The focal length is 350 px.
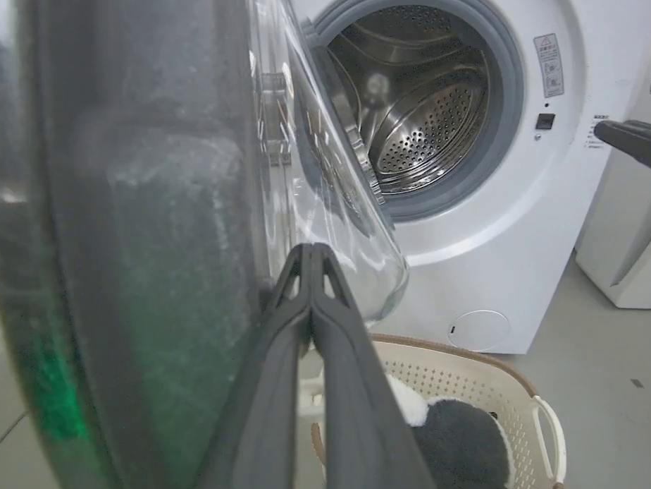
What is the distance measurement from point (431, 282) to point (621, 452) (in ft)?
1.352

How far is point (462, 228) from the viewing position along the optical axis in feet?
1.886

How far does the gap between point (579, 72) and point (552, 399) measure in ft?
1.846

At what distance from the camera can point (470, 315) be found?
651mm

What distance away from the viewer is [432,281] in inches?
24.17

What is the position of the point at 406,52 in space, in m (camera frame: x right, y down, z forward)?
(0.181, -0.433, 0.761)

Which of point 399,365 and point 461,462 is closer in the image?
point 461,462

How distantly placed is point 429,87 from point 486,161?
14.69 inches

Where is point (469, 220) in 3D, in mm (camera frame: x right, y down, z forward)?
(235, -39, 568)

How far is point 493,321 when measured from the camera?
0.655 metres

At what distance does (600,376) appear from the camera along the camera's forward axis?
0.683m

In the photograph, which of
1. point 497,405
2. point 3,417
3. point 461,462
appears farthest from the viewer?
point 3,417

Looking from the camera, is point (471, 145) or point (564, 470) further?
point (471, 145)

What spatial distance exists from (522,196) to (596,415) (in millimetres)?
429

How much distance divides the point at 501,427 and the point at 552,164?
1.273ft

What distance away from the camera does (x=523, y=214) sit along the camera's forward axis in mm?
537

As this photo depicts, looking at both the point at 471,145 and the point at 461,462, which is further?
the point at 471,145

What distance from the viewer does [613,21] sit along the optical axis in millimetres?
396

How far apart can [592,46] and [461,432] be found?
20.60 inches

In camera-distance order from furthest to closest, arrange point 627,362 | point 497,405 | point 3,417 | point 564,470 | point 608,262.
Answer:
point 608,262 → point 627,362 → point 3,417 → point 497,405 → point 564,470

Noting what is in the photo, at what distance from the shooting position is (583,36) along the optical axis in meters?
0.407

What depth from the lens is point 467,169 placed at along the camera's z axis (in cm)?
53.9

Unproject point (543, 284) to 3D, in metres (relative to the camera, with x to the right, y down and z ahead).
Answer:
(0.380, 0.071, 0.604)
